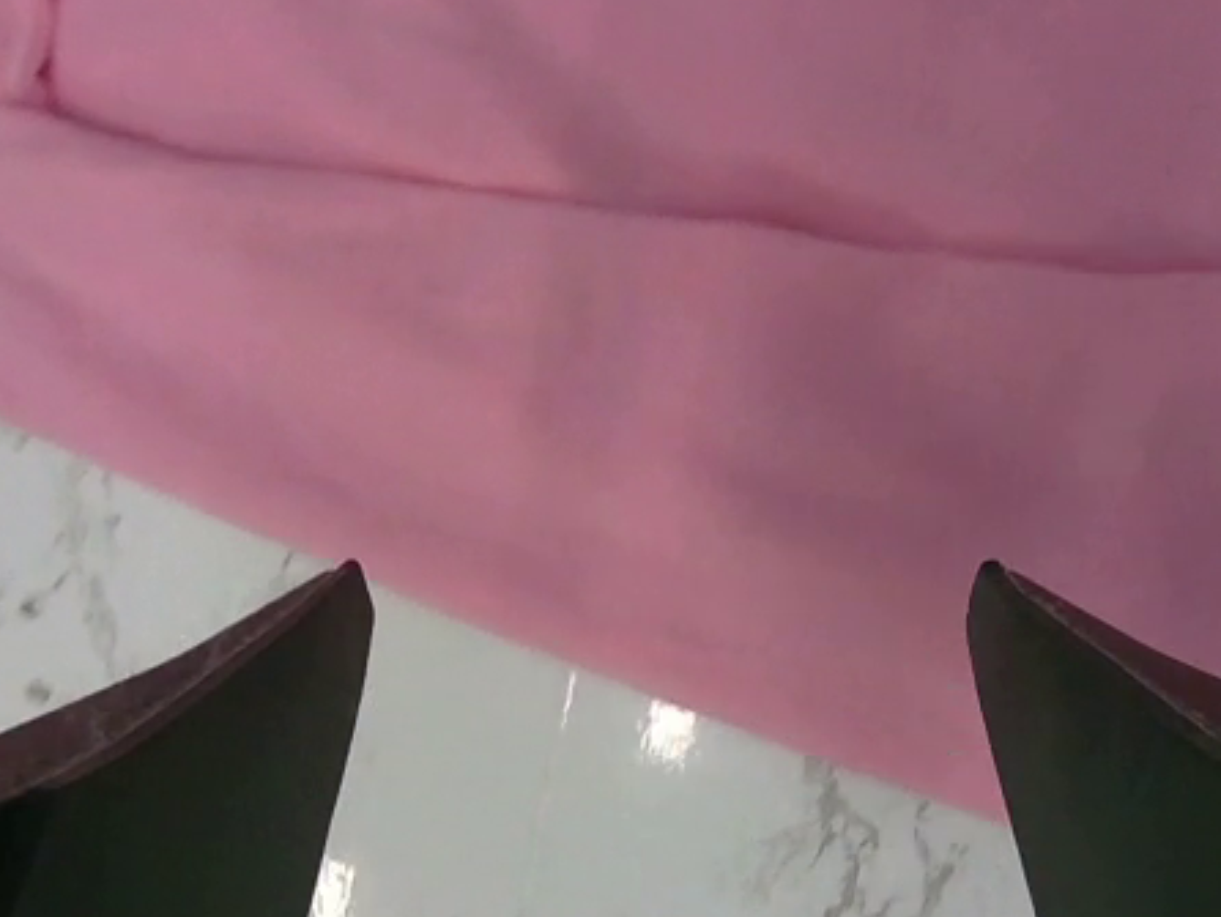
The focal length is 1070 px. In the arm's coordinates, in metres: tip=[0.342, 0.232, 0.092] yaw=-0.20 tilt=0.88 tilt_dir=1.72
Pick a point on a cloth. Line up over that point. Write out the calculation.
Cloth: at (669, 223)
Where the gripper would land: (813, 532)
Offset right in the picture ≈ -0.029 m
Offset up in the picture ≈ 0.064 m
Picture right, in the arm's axes = (cos(yaw), sin(yaw)) = (cos(-0.20), sin(-0.20)) = (0.980, -0.199)
Picture up, in the arm's axes = (-sin(yaw), cos(yaw)) = (0.199, 0.980)
Move = offset right * picture right + offset up * picture up = -0.029 * (0.980, -0.199) + 0.064 * (0.199, 0.980) = (-0.016, 0.068) m
New position = tip + move = (0.342, 0.232) + (-0.016, 0.068) = (0.326, 0.300) m
Distance to move = sqrt((-0.016)^2 + 0.068^2) = 0.070 m
Already lined up (within 0.02 m)? 0.070 >= 0.02, so no
